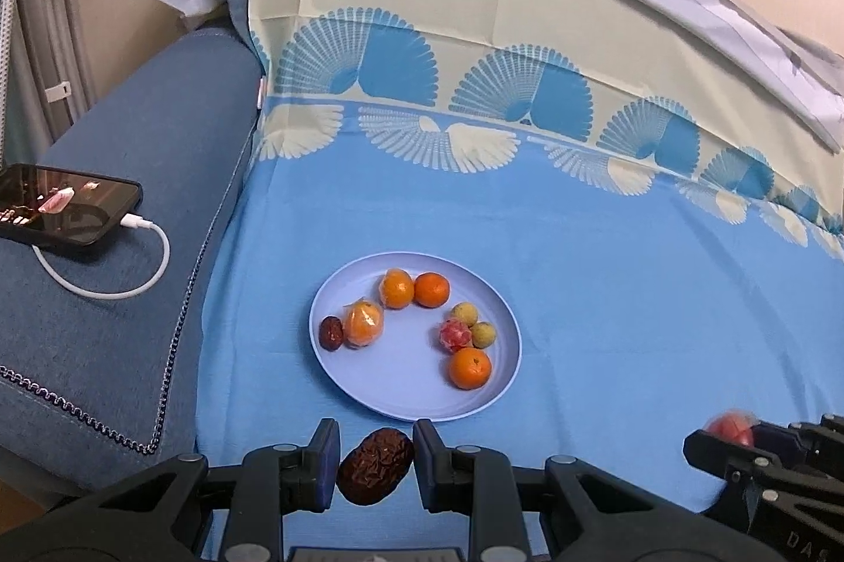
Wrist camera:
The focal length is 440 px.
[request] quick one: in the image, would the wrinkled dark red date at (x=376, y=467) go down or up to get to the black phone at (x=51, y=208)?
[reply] Up
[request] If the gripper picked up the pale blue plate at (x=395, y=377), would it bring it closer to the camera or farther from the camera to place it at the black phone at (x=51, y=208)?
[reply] Closer
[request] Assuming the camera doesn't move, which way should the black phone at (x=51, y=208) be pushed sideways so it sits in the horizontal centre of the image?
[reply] Right
